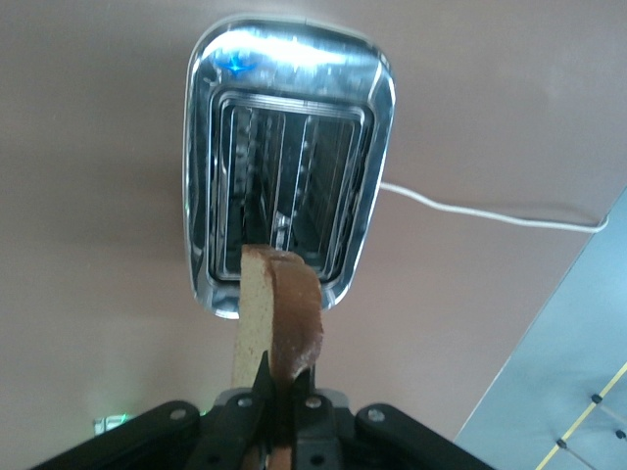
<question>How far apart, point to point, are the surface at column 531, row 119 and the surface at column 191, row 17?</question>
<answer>44.8 cm</answer>
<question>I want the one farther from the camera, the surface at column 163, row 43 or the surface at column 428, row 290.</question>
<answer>the surface at column 428, row 290</answer>
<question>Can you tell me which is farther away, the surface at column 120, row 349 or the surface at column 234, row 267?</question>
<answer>the surface at column 120, row 349</answer>
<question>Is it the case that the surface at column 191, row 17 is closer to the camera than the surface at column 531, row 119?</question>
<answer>yes</answer>
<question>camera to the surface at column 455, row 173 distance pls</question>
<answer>53.5 cm</answer>
